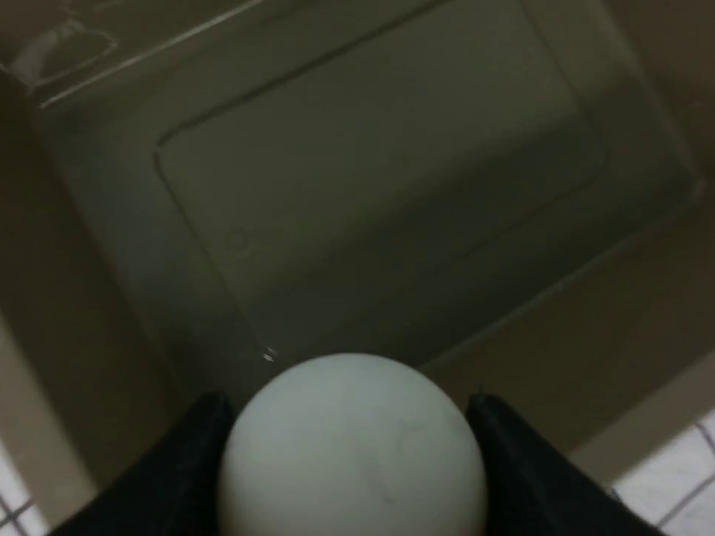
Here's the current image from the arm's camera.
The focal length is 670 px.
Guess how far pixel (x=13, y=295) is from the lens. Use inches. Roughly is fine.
7 inches
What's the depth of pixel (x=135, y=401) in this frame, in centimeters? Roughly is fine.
21 centimeters
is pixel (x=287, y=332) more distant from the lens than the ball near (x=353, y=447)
yes
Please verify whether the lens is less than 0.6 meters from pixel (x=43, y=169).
yes
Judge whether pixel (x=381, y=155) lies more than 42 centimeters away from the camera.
no
